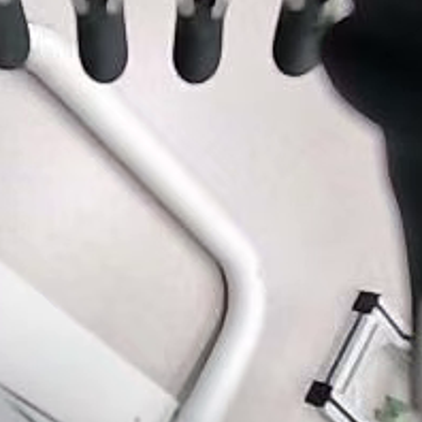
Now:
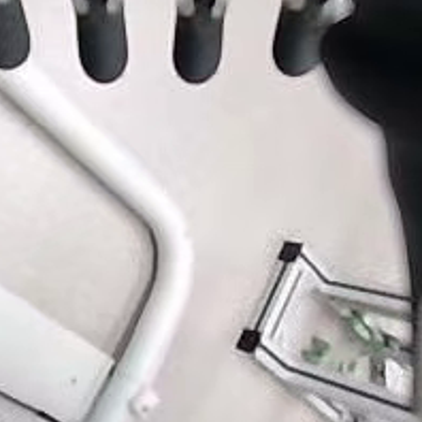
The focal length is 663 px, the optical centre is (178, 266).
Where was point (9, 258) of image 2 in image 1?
[81, 290]
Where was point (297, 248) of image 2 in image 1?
[373, 298]
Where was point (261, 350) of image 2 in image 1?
[331, 405]
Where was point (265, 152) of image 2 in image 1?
[339, 197]
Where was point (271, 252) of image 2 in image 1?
[346, 301]
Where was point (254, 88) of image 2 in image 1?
[331, 133]
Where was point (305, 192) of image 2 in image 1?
[379, 241]
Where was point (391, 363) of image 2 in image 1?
out of view
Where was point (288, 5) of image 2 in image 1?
on the gripper
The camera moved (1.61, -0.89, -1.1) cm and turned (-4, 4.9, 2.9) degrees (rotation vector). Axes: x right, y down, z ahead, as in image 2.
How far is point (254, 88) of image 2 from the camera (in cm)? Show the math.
Match in image 1: (331, 133)
Lens distortion: small
With the camera's turn undone = (331, 133) rotated by (4, -4.9, -2.9) degrees = (266, 80)
Parallax in x = 266 − 254 = 12 px
Pixels from centre = 266 − 178 = 88 px
Depth = (focal length × move right − pixels from centre × move ahead) / parallax = (663 × 1.61 − 88 × (-1.1)) / 12 = (1067.43 − (-96.8)) / 12 = 1164.23 / 12 = 97.0 cm
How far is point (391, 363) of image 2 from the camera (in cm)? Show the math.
Match in image 1: out of view, so can't triangulate
Estimated depth ≈ 122.9 cm
